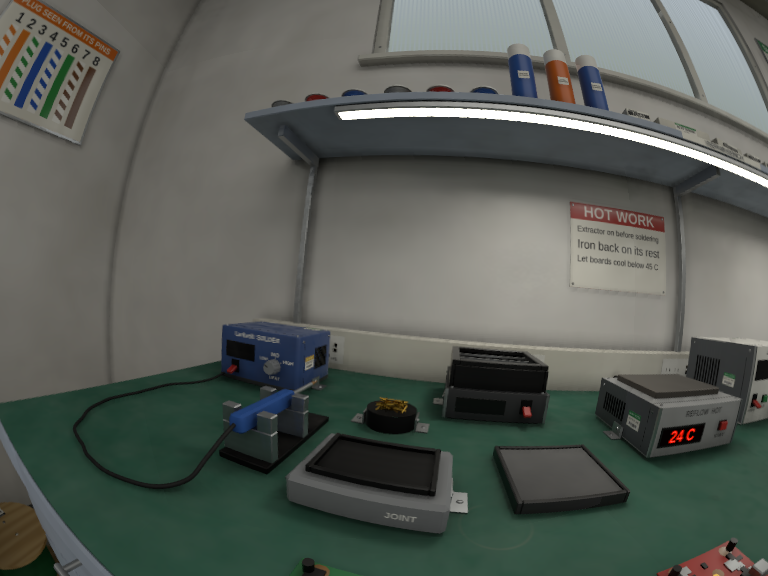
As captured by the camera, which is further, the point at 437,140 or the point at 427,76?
the point at 427,76

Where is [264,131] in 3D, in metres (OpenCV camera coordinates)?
(-0.282, -0.370, 0.658)

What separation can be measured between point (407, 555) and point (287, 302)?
0.725 m

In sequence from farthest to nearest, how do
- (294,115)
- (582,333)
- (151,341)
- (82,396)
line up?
1. (151,341)
2. (582,333)
3. (294,115)
4. (82,396)

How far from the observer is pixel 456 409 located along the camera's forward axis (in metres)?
0.443

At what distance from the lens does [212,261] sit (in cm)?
88.6

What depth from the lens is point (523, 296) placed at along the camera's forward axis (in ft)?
2.282

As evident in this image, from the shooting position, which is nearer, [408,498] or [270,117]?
[408,498]

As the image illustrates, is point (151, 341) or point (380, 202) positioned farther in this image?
point (151, 341)

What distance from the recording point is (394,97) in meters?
0.523

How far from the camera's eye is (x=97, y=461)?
0.179 m

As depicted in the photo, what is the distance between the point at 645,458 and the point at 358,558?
36.0 centimetres

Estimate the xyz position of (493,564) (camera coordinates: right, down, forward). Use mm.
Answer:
(75, 188, 151)

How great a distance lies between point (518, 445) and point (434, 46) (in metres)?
1.083

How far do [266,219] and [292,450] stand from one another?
69.9cm

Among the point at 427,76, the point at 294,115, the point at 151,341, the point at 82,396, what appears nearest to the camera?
the point at 82,396

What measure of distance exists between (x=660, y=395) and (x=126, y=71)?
76.63 inches

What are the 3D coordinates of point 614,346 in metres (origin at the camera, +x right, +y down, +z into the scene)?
(0.568, 0.144, 0.637)

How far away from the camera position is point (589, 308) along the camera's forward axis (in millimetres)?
657

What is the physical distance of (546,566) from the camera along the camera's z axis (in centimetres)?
13.9

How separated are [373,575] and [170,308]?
1.069 metres

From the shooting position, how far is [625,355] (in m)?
0.578

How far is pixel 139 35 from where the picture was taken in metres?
0.828
